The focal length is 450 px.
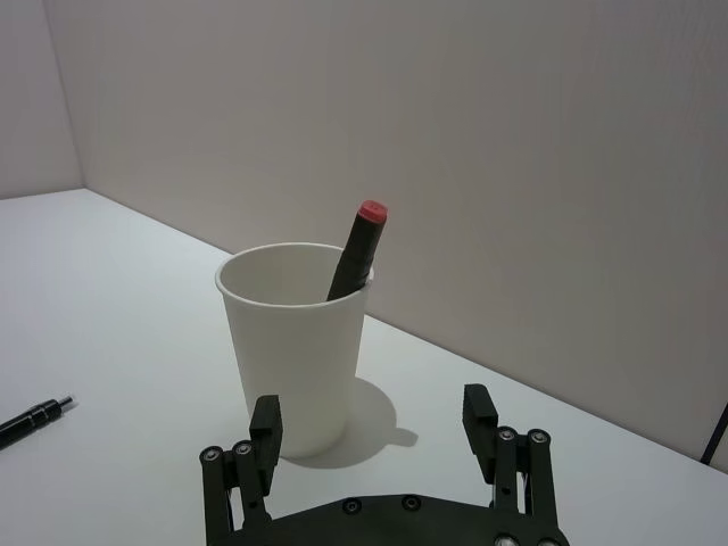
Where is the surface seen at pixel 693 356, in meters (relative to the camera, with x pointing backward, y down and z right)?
(-0.249, 0.047, 0.186)

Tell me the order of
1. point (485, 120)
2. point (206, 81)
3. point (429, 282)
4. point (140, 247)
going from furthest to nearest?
point (140, 247) → point (206, 81) → point (429, 282) → point (485, 120)

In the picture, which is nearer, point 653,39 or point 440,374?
point 653,39

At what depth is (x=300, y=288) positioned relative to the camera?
28.7 centimetres

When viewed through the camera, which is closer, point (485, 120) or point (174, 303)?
point (485, 120)

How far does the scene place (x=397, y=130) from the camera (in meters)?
0.341

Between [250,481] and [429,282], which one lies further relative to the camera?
[429,282]

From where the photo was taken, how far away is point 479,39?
0.275 meters

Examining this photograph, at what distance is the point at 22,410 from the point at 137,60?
45.3cm

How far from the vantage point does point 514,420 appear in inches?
11.76

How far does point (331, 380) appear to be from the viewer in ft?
0.823

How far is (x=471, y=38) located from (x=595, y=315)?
0.191 meters

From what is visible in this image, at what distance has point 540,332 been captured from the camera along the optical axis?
1.022ft

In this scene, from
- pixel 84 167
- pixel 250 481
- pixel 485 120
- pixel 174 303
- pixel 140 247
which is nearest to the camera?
pixel 250 481

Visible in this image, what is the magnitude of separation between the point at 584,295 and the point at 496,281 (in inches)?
2.39

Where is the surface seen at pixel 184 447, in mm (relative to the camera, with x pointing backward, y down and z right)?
(-275, 108, -109)

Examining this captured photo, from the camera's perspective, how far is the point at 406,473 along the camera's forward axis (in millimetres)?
257

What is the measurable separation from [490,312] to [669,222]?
13.2cm

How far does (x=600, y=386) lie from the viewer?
29.5cm

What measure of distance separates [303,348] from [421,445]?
109 millimetres

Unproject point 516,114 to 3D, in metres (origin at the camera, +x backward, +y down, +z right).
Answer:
(-0.274, -0.098, 0.096)

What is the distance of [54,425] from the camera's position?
28.8 cm

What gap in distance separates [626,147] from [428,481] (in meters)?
0.214
